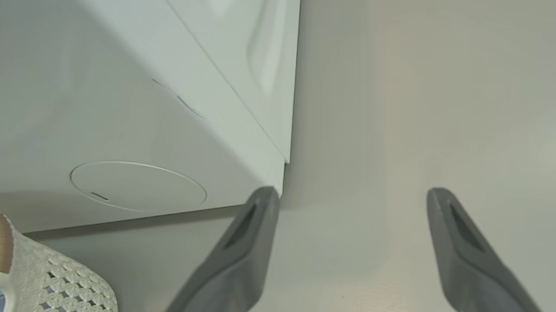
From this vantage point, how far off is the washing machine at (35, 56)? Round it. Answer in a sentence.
From the lens, the washing machine at (35, 56) is about 24cm away.
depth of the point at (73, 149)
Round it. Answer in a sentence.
Measured from the camera, the point at (73, 149) is 32cm away.
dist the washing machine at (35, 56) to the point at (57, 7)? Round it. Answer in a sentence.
The segment joining the washing machine at (35, 56) and the point at (57, 7) has a length of 4cm.
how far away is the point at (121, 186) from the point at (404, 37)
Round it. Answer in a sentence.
A straight line from the point at (404, 37) to the point at (121, 186) would be 39cm long.
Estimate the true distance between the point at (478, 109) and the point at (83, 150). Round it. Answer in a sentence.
A string stretched from the point at (478, 109) to the point at (83, 150) would measure 38cm.
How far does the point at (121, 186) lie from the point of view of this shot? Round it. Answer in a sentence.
Seen from the camera, the point at (121, 186) lies at a depth of 37cm.
